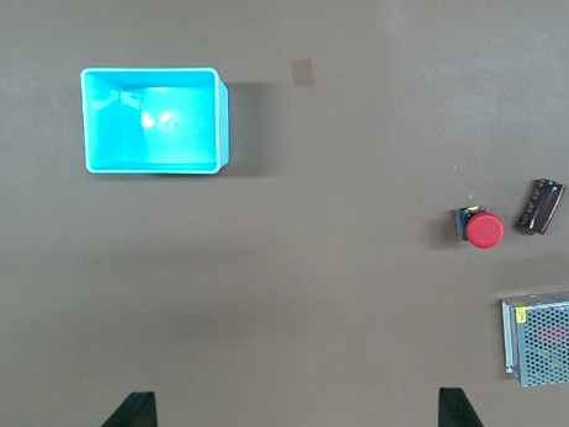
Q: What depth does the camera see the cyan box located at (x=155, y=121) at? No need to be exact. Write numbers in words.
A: Fifty-eight centimetres
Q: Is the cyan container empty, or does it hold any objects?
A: The cyan container is empty.
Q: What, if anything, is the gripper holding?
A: Nothing
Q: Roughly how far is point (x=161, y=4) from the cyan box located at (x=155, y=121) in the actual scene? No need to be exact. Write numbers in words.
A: Thirteen centimetres
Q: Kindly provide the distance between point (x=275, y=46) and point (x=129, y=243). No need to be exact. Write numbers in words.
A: Twenty-nine centimetres
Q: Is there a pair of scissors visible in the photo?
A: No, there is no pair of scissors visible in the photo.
